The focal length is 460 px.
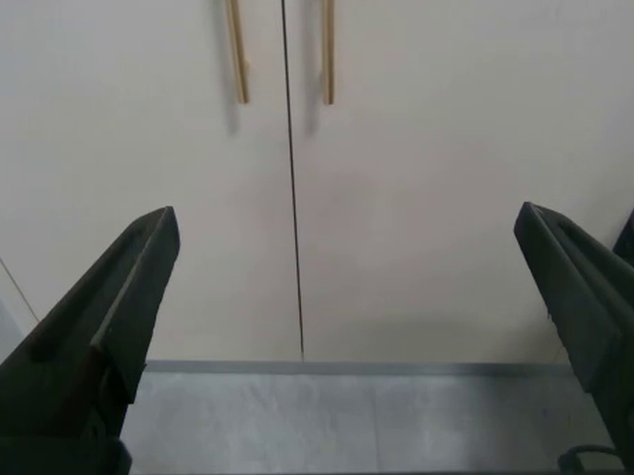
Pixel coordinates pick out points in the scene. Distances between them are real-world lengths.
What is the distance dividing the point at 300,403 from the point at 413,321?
26.1 cm

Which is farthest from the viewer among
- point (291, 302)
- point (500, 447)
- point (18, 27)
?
point (500, 447)

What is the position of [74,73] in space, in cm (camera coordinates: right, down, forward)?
(-23.0, -15.6, 42.8)

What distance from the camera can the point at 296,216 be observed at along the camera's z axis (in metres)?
0.55

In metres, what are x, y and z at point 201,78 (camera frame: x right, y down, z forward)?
(-0.110, -0.152, 0.433)

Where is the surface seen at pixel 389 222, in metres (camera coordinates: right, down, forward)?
(0.087, -0.019, 0.553)

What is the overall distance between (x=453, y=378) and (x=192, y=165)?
0.60 m

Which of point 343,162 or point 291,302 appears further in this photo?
point 291,302

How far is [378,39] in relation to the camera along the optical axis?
0.41 meters

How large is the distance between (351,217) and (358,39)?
208mm

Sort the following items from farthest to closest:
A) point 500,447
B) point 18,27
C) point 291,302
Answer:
point 500,447, point 291,302, point 18,27

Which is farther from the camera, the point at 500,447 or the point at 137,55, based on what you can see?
the point at 500,447

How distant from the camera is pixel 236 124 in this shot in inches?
18.35

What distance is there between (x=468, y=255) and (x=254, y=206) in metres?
0.28

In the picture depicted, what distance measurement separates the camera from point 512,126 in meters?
0.47

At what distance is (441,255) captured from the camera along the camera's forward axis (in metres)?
0.59

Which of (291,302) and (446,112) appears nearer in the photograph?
(446,112)

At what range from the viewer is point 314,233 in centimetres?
56.5

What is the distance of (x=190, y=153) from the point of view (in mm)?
488

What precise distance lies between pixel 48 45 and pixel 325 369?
63.1 cm

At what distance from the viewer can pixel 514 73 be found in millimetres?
433

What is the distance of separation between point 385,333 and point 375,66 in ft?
1.37

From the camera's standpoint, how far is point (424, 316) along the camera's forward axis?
0.67 m
